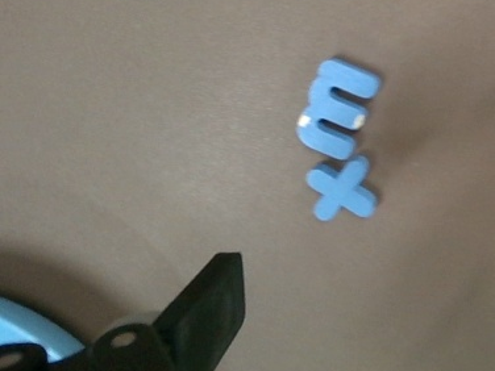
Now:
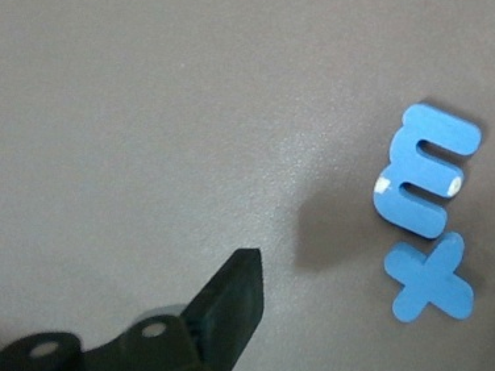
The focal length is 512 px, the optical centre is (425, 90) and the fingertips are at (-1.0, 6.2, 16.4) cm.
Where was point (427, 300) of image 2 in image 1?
[340, 205]
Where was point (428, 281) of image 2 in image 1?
[341, 191]
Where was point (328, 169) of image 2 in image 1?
[262, 108]
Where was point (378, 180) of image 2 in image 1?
[301, 117]
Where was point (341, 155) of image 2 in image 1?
[272, 98]
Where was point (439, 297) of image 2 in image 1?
[349, 203]
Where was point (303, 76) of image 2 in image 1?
[239, 36]
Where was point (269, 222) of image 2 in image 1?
[217, 151]
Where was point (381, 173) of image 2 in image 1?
[303, 111]
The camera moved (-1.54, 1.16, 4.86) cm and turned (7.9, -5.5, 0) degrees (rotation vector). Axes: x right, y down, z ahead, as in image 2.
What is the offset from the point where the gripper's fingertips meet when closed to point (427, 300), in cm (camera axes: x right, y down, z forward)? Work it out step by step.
Same point in image 1: (340, 205)
Lens distortion: small
With the camera's turn undone = (340, 205) rotated by (-7.9, 5.5, 0) degrees = (387, 280)
Shift in x = 387 − 427 = -40 px
Pixels from centre = 387 − 425 = -38 px
Depth = (focal length × move right − pixels from centre × move ahead) ÷ shift = (512 × (-1.54) − (-38) × 4.86) ÷ (-40) = (-788.48 − (-184.68)) ÷ (-40) = -603.8 ÷ (-40) = 15.1 cm
Right of the camera = (x − centre x) × depth ÷ focal length = (427 − 425) × 15.1 ÷ 512 = 0.1 cm
Down from the camera = (y − centre y) × depth ÷ focal length = (300 − 90) × 15.1 ÷ 512 = 6.2 cm
Offset = (right, down, depth) − fingertips = (0.1, 6.2, 15.1) − (-1.0, 6.2, 16.4) = (1.1, 0.0, -1.3) cm
Between the fingers? yes
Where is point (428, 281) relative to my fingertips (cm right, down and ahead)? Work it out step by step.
Same point in image 1: (341, 191)
Lens distortion: small
With the camera's turn undone = (341, 191) rotated by (-7.9, 5.5, 0) degrees = (389, 265)
Shift in x = 389 − 428 = -39 px
Pixels from centre = 389 − 425 = -36 px
Depth = (focal length × move right − pixels from centre × move ahead) ÷ shift = (512 × (-1.54) − (-36) × 4.86) ÷ (-39) = (-788.48 − (-174.96)) ÷ (-39) = -613.52 ÷ (-39) = 15.7 cm
Right of the camera = (x − centre x) × depth ÷ focal length = (428 − 425) × 15.7 ÷ 512 = 0.1 cm
Down from the camera = (y − centre y) × depth ÷ focal length = (281 − 90) × 15.7 ÷ 512 = 5.9 cm
Offset = (right, down, depth) − fingertips = (0.1, 5.9, 15.7) − (-1.0, 6.2, 16.4) = (1.1, -0.3, -0.7) cm
Between the fingers? yes
